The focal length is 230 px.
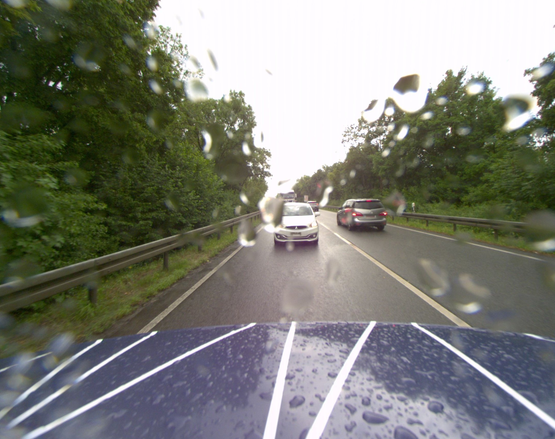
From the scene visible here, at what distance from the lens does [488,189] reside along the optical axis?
12.8m

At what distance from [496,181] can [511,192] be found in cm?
302

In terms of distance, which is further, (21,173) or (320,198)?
(320,198)

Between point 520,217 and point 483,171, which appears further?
point 483,171

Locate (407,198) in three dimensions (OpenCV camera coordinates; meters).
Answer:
(11.25, -1.84, 19.21)

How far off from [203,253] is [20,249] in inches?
159

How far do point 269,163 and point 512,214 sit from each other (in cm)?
2850

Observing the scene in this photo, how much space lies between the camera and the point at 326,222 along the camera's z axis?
57.4 feet

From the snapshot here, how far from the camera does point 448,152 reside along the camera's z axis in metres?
16.4

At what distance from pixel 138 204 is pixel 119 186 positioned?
2.56ft

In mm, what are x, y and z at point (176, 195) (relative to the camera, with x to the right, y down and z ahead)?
(-3524, -860, 8512)

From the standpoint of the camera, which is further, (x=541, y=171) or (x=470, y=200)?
(x=470, y=200)

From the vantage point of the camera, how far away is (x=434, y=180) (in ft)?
53.1

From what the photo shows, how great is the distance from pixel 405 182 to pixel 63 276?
872 inches

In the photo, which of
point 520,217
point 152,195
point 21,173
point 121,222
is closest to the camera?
point 21,173

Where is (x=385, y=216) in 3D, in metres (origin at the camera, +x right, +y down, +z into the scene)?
(4.48, -0.12, 9.32)

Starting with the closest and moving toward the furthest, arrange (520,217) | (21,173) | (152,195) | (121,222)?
1. (21,173)
2. (121,222)
3. (152,195)
4. (520,217)

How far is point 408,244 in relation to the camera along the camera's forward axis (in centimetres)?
822

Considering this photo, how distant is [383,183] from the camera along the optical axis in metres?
32.6

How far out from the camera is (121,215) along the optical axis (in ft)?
26.4

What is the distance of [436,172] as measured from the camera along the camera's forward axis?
16.4 meters

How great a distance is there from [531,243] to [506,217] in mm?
2487

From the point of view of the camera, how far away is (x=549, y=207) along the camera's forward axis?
8.47 m
